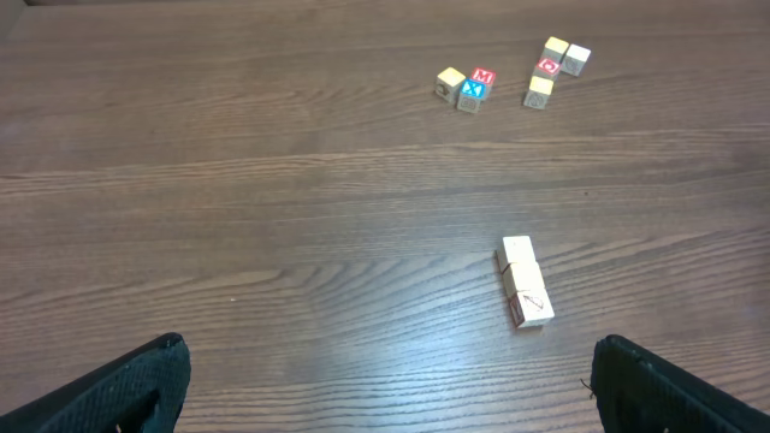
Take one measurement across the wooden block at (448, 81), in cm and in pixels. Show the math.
Actual span ≈ 4.2 cm
Opposite edges: (442, 98), (454, 69)
Apparent span = √((454 - 442)² + (98 - 69)²) = 31 px
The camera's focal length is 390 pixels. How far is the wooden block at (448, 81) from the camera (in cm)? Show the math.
Depth = focal length × actual span / apparent span = 390 × 4.2 / 31 = 52.8 cm
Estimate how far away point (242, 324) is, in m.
0.400
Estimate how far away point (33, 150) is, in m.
0.504
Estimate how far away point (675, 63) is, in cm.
62.2
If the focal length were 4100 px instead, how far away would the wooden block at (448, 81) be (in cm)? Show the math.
Depth = focal length × actual span / apparent span = 4100 × 4.2 / 31 = 555.5 cm
